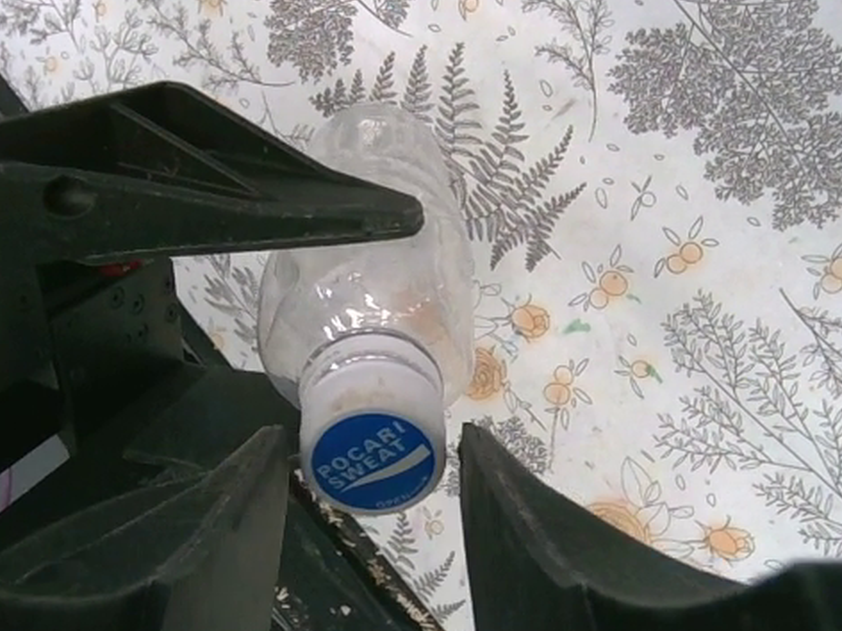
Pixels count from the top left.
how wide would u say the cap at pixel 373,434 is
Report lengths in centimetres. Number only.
2.8
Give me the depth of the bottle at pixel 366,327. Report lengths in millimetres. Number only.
154
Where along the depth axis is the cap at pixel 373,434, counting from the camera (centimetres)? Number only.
13.4
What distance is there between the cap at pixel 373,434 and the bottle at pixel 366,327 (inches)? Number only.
1.1
